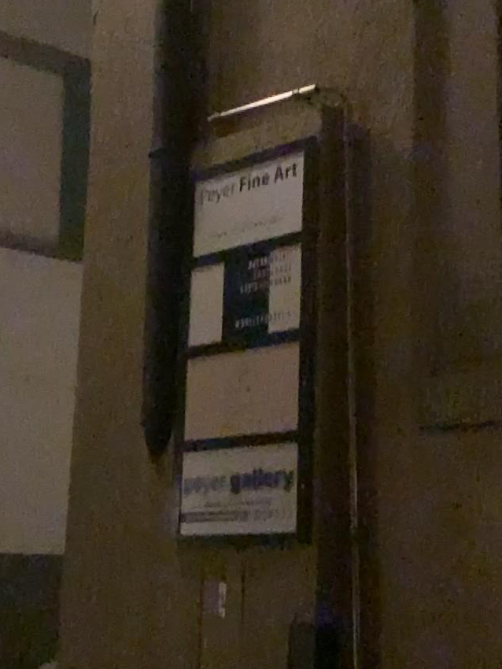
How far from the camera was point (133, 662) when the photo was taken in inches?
127

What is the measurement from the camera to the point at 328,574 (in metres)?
2.86

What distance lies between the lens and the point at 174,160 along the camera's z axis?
357 cm

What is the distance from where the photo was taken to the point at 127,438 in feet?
11.1

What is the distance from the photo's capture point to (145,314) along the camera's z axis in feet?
11.4

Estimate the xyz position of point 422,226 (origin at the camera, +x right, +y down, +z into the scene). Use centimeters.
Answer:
(40, -26, 299)

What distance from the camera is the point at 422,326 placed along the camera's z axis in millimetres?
2936

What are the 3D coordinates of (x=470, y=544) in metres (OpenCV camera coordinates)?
(0.48, 0.46, 2.76)

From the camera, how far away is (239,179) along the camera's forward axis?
3.26 m

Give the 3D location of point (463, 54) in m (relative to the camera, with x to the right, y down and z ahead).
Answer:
(0.50, -0.66, 2.98)

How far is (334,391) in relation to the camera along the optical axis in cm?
294

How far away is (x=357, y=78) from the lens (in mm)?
3151
